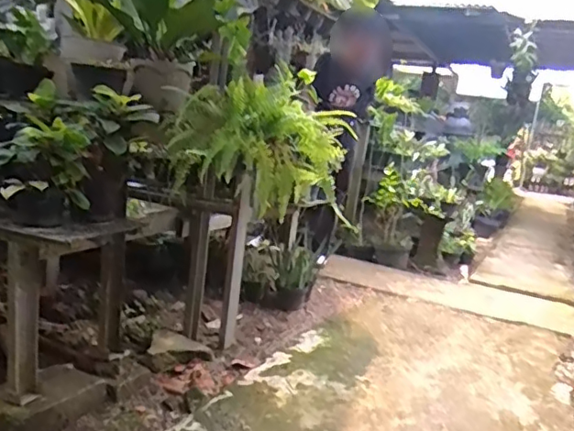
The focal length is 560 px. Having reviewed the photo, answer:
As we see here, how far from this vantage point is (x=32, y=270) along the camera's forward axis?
1.55 meters

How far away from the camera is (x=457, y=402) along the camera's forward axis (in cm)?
200.3

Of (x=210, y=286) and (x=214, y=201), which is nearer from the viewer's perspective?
(x=214, y=201)

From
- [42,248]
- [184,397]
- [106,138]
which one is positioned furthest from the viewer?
[184,397]

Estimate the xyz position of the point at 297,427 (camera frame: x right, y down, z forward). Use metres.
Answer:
(0.033, 0.656, 1.728)

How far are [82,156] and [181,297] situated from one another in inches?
49.85

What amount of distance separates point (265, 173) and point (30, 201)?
2.178 ft

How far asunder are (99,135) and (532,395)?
1.84 metres

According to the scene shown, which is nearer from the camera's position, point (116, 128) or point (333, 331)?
point (116, 128)

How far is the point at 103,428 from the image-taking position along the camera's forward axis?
5.467ft

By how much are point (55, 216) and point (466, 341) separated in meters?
1.94

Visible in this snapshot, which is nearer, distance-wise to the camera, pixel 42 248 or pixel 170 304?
pixel 42 248

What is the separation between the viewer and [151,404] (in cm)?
186.9

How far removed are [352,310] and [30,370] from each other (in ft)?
5.62

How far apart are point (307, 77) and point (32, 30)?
1254 mm

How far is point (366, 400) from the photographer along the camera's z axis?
1.95 meters

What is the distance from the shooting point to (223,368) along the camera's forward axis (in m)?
2.19

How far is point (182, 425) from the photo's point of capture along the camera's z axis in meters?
1.67

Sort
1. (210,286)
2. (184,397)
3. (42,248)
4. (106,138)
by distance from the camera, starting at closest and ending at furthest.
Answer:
(42,248), (106,138), (184,397), (210,286)

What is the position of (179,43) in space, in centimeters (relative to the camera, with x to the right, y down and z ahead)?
(-39.5, -63.0, 204.8)

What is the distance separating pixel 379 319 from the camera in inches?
110.96

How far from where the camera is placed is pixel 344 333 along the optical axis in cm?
259.7

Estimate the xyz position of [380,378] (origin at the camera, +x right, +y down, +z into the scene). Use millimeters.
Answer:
(359, 621, 2132)
